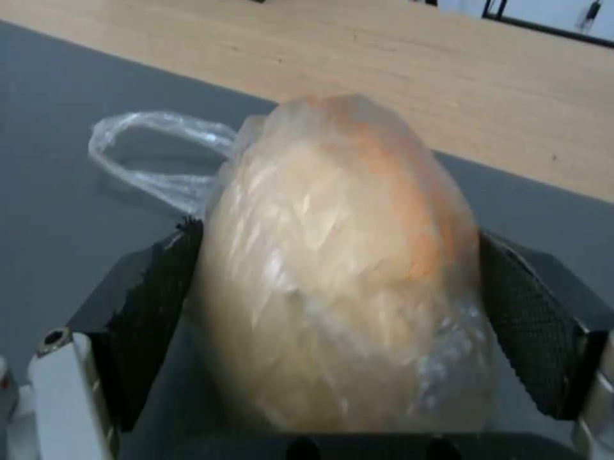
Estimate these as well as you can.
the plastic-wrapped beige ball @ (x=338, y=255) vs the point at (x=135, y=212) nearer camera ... the plastic-wrapped beige ball @ (x=338, y=255)
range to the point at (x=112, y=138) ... 16.3 cm
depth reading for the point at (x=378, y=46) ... 27.2 cm
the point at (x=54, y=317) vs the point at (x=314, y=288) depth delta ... 2.5 cm
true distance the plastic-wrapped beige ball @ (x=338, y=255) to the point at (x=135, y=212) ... 10.0 cm
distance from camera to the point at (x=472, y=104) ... 22.7 cm
